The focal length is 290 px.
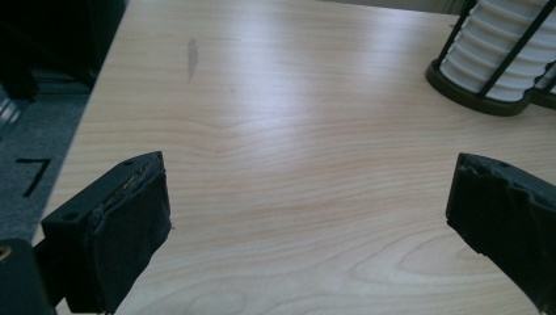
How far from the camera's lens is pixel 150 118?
206 mm

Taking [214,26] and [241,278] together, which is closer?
[241,278]

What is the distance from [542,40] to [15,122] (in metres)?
1.54

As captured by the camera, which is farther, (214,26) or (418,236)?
(214,26)

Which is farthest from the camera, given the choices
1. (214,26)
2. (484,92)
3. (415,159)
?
(214,26)

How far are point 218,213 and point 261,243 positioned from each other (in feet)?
0.10

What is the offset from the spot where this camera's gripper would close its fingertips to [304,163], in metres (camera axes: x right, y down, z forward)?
(0.009, 0.002, 0.085)

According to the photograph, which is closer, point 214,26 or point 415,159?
point 415,159

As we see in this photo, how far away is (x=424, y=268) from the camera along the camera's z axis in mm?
151

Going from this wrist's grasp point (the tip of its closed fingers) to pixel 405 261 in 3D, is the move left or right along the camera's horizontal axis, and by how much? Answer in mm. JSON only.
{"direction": "right", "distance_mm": 59}

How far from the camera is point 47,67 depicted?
3.895 feet

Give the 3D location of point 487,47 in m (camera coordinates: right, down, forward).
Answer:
(0.195, -0.102, 0.263)

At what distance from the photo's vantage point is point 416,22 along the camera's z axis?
0.47 meters

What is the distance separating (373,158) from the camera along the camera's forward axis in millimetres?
210

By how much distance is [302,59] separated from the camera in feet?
1.03

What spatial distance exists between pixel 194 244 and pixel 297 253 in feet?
0.17

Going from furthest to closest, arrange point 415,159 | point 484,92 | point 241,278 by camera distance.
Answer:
point 484,92, point 415,159, point 241,278

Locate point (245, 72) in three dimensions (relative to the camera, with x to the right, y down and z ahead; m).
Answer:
(-0.031, -0.082, 0.275)

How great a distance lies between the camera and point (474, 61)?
27.5 centimetres

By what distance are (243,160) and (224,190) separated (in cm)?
2.8

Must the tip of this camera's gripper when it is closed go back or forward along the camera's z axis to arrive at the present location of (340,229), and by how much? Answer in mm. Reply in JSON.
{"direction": "forward", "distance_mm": 50}

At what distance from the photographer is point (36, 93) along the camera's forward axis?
1230mm

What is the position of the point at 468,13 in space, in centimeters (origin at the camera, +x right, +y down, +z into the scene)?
(19.0, -14.4, 28.2)

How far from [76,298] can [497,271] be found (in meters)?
0.19

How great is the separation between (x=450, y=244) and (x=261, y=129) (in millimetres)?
143

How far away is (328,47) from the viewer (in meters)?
0.35

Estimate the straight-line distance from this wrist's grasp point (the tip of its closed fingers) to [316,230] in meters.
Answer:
0.06
